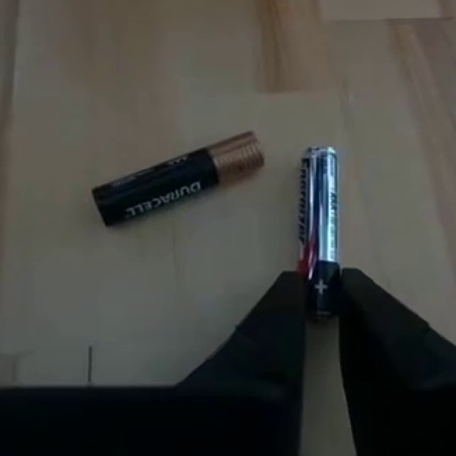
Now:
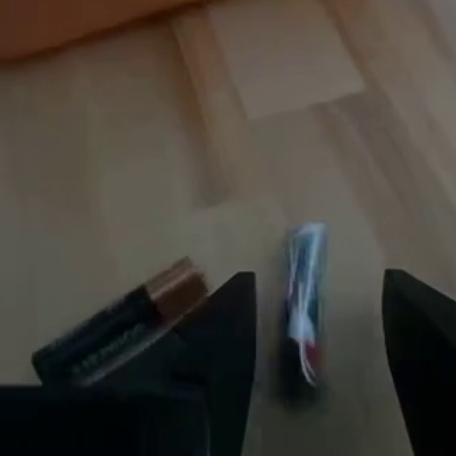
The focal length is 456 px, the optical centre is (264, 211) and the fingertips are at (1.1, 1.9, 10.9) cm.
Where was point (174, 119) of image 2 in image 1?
[248, 4]
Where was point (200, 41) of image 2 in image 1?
out of view
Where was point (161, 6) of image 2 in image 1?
out of view
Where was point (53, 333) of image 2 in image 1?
[112, 175]
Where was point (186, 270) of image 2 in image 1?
[251, 144]
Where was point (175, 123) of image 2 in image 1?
[250, 12]
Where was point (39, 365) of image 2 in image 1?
[99, 200]
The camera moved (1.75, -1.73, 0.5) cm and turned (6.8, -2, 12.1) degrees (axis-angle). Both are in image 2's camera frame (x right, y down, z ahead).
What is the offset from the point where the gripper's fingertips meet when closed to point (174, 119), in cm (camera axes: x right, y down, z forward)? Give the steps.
Match in image 1: (248, 4)
Lens distortion: small
Corrected for the turn = (248, 4) rotated by (-6.8, 2, -12.1) degrees = (229, 72)
Parallax in x = 229 - 174 = 55 px
Pixels from centre = 229 - 264 = -35 px
Depth = (focal length × move right - pixels from centre × move ahead) / parallax = (456 × 1.75 - (-35) × 0.5) / 55 = (798 - (-17.5)) / 55 = 815.5 / 55 = 14.8 cm
Right of the camera = (x - centre x) × depth / focal length = (174 - 264) × 14.8 / 456 = -2.9 cm
Down from the camera = (y - centre y) × depth / focal length = (119 - 211) × 14.8 / 456 = -3.0 cm
From the fingertips = (right, down, depth) - fingertips = (-2.9, -3.0, 14.8) - (1.1, 1.9, 10.9) = (-4.0, -4.9, 3.9) cm
Between the fingers? no
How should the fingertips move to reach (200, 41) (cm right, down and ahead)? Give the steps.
Match in image 1: out of view, so can't triangulate
Estimated depth ≈ 16.4 cm
Right of the camera = (x - centre x) × depth / focal length = (200 - 264) × 16.4 / 456 = -2.3 cm
Down from the camera = (y - centre y) × depth / focal length = (41 - 211) × 16.4 / 456 = -6.1 cm
From the fingertips = (right, down, depth) - fingertips = (-2.3, -6.1, 16.4) - (1.1, 1.9, 10.9) = (-3.4, -8.0, 5.5) cm
Between the fingers? no
